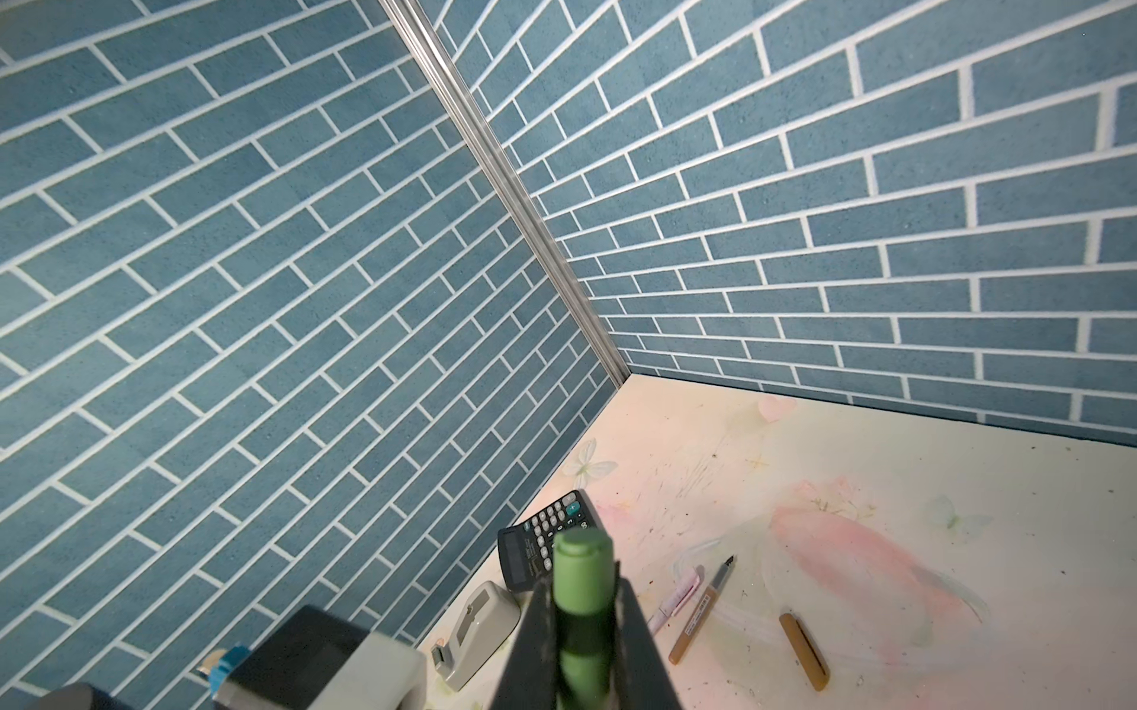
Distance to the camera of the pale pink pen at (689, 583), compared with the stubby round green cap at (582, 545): farther.
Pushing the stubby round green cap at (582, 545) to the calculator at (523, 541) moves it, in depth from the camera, farther
